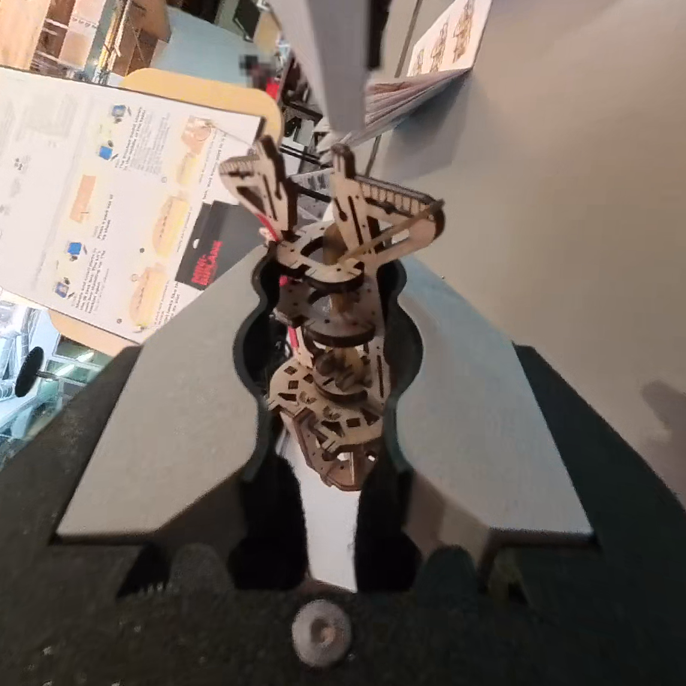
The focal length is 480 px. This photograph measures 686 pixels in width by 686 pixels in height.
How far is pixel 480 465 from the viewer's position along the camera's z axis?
2.93 inches

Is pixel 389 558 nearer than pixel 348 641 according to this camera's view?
No

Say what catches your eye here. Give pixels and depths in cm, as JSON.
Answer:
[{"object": "printed instruction sheet", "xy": [92, 203], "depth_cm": 56.9}, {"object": "wooden model", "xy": [329, 320], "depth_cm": 12.3}]

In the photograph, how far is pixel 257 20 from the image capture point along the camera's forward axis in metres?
4.115

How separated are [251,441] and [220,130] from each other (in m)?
0.530

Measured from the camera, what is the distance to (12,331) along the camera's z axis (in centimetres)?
489.6

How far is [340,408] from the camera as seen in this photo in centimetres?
14.2

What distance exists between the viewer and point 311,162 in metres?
3.350

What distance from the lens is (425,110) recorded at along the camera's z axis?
0.406 m

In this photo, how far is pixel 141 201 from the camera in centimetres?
55.1

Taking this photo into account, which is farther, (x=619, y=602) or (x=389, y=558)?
(x=389, y=558)

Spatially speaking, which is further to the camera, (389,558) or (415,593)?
(389,558)

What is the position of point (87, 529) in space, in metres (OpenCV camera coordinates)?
(-0.034, 0.024, 0.065)

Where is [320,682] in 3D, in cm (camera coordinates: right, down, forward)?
(-0.2, 3.2, 5.0)

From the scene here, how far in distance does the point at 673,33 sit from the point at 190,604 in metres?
0.226

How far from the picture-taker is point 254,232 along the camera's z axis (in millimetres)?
467

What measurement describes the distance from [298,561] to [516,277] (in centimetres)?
26.6

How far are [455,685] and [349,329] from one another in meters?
0.081
